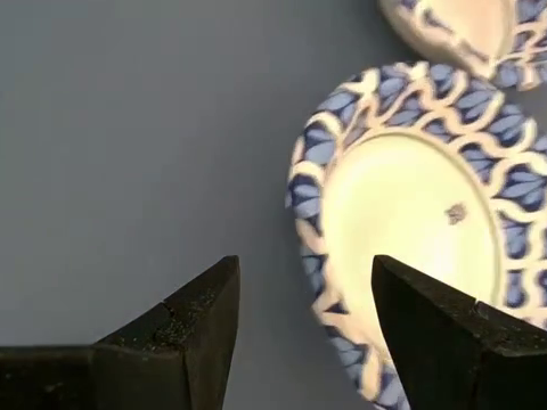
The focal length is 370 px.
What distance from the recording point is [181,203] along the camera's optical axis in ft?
0.594

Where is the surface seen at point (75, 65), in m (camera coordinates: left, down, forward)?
(0.096, -0.068, 0.178)

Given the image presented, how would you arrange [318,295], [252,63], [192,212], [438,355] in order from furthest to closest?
[252,63] → [192,212] → [318,295] → [438,355]

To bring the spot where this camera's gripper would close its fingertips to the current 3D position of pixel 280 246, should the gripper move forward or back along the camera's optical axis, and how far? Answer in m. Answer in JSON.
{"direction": "forward", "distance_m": 0.085}

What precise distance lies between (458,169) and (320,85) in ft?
0.334

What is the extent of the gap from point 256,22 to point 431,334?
0.208 meters

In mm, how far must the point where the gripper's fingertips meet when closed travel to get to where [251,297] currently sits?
80

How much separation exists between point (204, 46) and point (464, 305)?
189 mm

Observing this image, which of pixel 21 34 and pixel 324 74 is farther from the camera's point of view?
pixel 324 74

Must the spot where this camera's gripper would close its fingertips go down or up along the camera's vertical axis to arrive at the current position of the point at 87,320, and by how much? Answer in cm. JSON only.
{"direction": "down", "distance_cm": 2.9}

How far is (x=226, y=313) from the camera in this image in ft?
0.280

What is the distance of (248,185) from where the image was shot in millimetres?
196

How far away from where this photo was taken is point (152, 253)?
6.72 inches

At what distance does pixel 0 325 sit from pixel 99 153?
0.082m

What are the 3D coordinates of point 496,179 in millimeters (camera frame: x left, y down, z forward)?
(-138, -16, 227)

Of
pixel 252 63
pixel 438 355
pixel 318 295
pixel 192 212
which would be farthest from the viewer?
pixel 252 63

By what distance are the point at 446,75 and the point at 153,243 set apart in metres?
0.175

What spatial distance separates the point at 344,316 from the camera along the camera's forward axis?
0.147 m

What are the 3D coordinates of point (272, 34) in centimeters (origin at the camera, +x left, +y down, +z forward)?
(0.0, -10.4, 22.6)

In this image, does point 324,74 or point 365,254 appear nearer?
point 365,254

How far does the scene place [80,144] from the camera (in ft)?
0.558

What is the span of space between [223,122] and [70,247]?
97 millimetres

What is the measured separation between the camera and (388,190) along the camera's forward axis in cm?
21.6

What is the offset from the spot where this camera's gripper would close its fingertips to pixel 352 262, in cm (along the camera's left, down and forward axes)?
(-3.2, 1.0, 8.7)

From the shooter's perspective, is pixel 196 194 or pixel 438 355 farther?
pixel 196 194

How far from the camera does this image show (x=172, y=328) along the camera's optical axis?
0.064 metres

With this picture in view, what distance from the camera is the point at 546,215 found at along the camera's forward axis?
0.217 m
